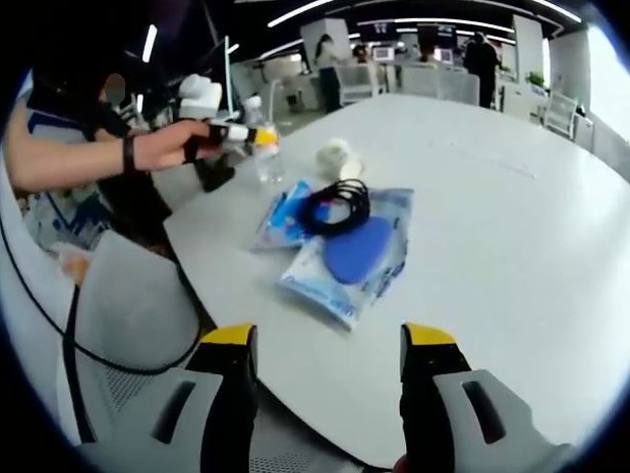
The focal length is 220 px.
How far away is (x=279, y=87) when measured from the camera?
3839 mm

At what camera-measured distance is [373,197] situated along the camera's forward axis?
316 millimetres

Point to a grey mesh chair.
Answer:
(132, 317)

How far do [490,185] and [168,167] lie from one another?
56.0 centimetres

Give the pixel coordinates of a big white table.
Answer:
(516, 226)

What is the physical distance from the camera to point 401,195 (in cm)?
29.1

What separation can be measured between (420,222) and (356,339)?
185 mm

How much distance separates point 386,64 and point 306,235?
351.3 centimetres

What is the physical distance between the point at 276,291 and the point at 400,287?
14.9 centimetres

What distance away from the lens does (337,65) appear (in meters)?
2.086

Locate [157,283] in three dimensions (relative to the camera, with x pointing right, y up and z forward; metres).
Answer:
(-0.247, -0.075, 0.265)

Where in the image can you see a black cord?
[71, 329]

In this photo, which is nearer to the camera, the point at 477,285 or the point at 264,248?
the point at 477,285

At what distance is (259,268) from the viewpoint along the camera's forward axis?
295mm

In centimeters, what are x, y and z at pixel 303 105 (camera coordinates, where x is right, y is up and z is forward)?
(-24.8, 266.9, 380.3)

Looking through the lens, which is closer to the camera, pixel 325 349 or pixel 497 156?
pixel 325 349

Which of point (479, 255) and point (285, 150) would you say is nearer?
point (479, 255)

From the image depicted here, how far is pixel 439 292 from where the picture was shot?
20.4cm

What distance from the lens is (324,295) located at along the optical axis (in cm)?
22.5

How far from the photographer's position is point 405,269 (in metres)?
0.238
